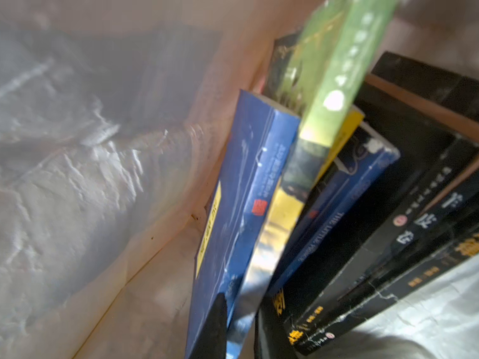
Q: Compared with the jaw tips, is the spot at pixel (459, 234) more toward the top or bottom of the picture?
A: The spot at pixel (459, 234) is closer to the top edge than the jaw tips.
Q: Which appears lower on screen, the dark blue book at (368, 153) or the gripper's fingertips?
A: In the 2D image, the gripper's fingertips appear lower than the dark blue book at (368, 153).
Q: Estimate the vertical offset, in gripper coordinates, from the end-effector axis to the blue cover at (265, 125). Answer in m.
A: For the arm to point straight at the blue cover at (265, 125), its up/down shift in the gripper's own frame is 0.072 m up.
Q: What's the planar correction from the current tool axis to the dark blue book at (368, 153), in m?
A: The gripper should go 0.072 m right and 0.050 m up.
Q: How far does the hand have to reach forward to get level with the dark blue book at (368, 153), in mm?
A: That'd be 53 mm.
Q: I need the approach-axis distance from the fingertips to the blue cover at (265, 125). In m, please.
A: 0.015 m more.
